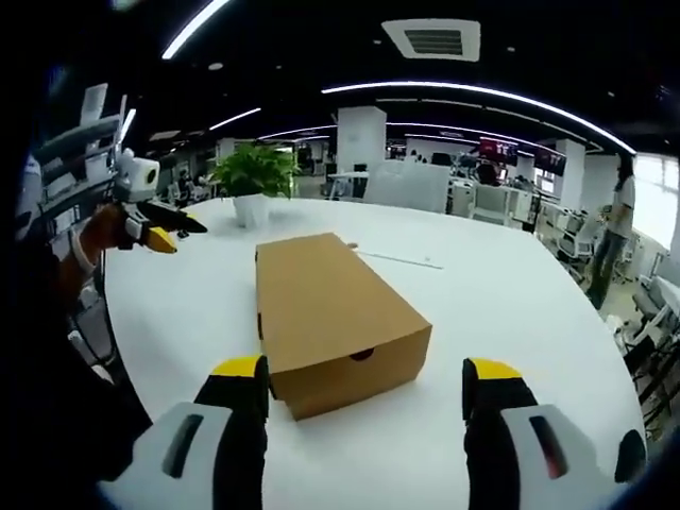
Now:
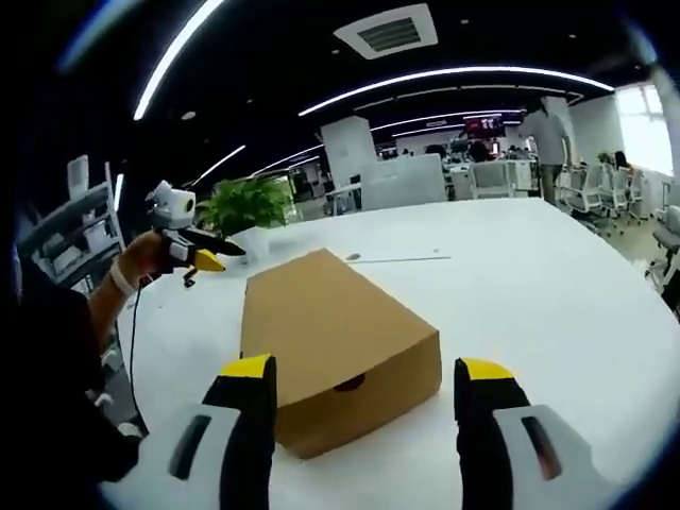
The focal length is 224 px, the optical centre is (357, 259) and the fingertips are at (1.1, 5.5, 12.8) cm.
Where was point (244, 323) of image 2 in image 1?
[256, 287]
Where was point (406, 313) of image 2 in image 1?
[405, 306]
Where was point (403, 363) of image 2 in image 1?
[398, 347]
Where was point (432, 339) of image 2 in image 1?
[426, 331]
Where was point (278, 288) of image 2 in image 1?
[290, 261]
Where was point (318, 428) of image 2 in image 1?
[313, 393]
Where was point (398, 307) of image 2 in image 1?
[399, 300]
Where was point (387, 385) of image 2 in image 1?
[381, 362]
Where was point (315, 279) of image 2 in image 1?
[322, 260]
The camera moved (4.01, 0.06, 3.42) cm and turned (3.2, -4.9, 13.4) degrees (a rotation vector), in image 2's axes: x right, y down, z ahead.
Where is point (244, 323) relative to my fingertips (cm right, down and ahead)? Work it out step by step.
In image 1: (256, 287)
Lens distortion: too large to triangulate
Depth ≈ 22.3 cm
Right of the camera ≈ -12.7 cm
Down from the camera ≈ 7.2 cm
From the fingertips = (right, down, depth) − fingertips = (-12.7, 7.2, 22.3) − (1.1, 5.5, 12.8) = (-13.8, 1.7, 9.5) cm
Between the fingers? no
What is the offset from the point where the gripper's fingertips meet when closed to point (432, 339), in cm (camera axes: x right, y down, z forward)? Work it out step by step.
In image 1: (426, 331)
Lens distortion: small
Without the rotation = (426, 331) rotated by (-3.2, 4.9, -13.4) degrees = (466, 326)
Parallax in x = 466 − 432 = 34 px
Pixels from centre = 466 − 357 = 109 px
Depth = (focal length × move right − pixels from centre × move ahead) / parallax = (224 × 4.01 − 109 × 3.42) / 34 = (898.24 − 372.78) / 34 = 525.46 / 34 = 15.5 cm
Right of the camera ≈ 5.7 cm
Down from the camera ≈ 6.0 cm
From the fingertips = (right, down, depth) − fingertips = (5.7, 6.0, 15.5) − (1.1, 5.5, 12.8) = (4.6, 0.5, 2.7) cm
Between the fingers? no
